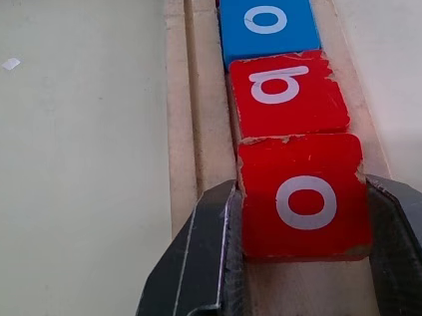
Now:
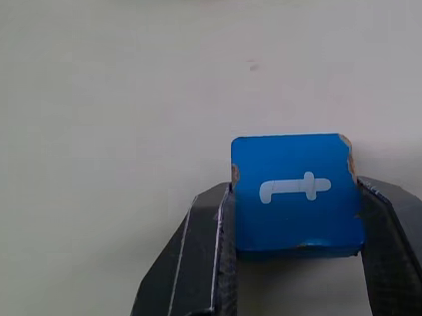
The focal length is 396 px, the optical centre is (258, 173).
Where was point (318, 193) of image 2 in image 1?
moved
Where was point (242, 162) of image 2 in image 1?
moved
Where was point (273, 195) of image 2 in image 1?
moved
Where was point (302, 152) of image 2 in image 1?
moved
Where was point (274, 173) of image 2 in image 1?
moved
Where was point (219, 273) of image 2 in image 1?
on the gripper
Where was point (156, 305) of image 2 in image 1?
on the gripper
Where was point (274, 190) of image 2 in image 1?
moved
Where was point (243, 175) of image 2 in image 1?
moved
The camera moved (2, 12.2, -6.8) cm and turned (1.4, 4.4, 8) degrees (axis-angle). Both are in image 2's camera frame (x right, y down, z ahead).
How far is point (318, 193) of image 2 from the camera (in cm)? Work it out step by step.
In image 1: it moved, so can't triangulate
Estimated depth ≈ 9.4 cm
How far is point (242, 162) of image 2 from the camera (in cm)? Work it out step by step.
In image 1: it moved, so can't triangulate
Estimated depth ≈ 9.9 cm
